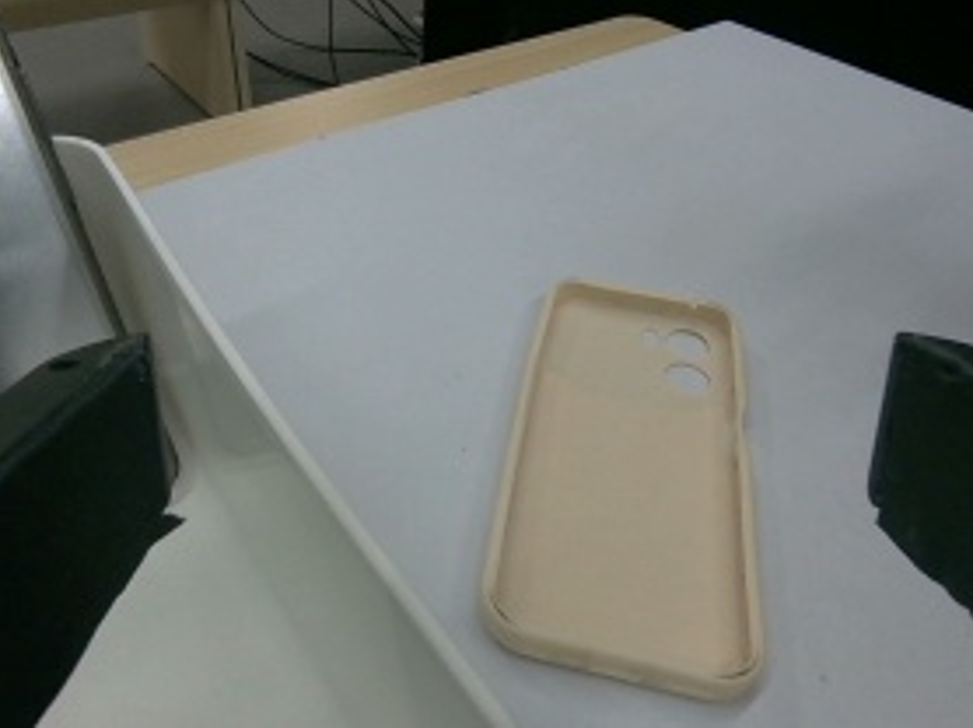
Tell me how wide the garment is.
garment not visible

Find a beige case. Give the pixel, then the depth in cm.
(x=628, y=495), 26.0 cm

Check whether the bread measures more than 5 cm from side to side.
no bread visible

